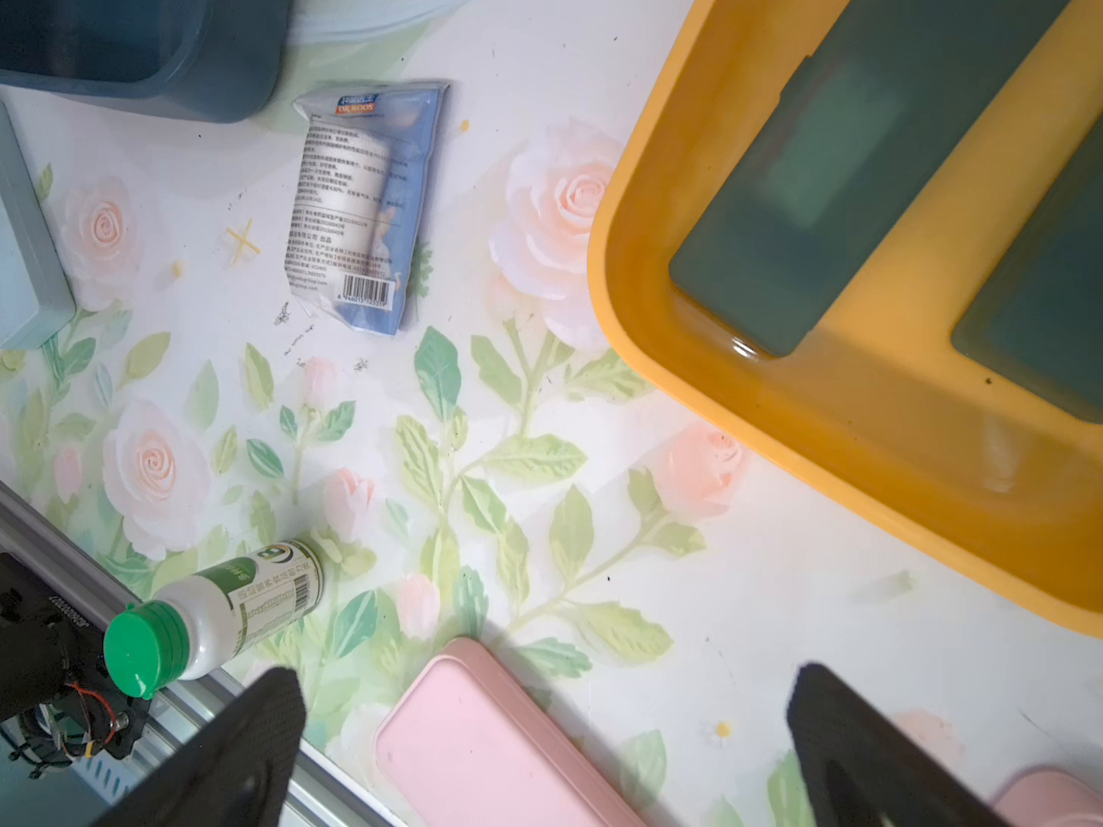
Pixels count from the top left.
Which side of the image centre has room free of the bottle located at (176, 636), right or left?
Right.
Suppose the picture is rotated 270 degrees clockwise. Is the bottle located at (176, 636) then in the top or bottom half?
Bottom.
